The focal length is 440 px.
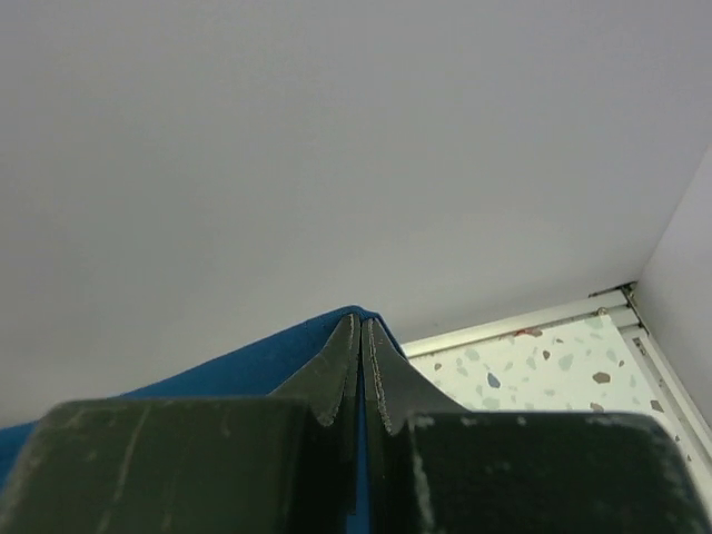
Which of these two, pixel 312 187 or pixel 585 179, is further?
pixel 585 179

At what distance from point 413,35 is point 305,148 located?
0.354ft

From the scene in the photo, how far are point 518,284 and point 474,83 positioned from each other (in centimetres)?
29.1

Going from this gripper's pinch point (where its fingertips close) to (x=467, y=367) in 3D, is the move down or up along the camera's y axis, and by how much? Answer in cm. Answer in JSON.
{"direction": "down", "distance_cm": 10.0}

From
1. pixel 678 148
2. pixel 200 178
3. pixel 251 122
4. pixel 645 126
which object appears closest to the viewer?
pixel 251 122

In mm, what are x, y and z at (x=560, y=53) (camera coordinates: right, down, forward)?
(135, -152, 298)

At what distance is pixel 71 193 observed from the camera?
0.32 metres

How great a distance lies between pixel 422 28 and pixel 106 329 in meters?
0.43

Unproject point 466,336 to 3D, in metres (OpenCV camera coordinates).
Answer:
(0.135, 0.083, 0.581)

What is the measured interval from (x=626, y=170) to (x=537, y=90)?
149mm

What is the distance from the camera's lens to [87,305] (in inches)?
16.87

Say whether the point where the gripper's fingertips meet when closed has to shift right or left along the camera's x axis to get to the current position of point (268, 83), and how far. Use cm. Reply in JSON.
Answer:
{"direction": "left", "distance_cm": 6.1}

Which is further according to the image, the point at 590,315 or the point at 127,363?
the point at 590,315

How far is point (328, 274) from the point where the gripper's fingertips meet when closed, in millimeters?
307

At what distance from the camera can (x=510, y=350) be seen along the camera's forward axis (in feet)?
1.81

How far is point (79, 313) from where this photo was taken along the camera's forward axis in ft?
1.43

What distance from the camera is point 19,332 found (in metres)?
0.44

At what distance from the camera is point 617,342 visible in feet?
1.74

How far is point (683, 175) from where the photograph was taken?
423mm

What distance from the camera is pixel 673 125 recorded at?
0.37 metres

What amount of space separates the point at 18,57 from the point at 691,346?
25.75 inches

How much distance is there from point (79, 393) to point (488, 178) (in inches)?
22.52

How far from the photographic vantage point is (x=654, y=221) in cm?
47.9

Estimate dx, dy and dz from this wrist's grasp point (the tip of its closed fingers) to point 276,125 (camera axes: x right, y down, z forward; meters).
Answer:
(-0.061, -0.122, 0.157)

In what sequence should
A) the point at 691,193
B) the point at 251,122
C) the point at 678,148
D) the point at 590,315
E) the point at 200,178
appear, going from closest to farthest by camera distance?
1. the point at 251,122
2. the point at 200,178
3. the point at 678,148
4. the point at 691,193
5. the point at 590,315

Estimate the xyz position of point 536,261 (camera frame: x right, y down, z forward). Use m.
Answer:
(0.197, -0.014, 0.500)
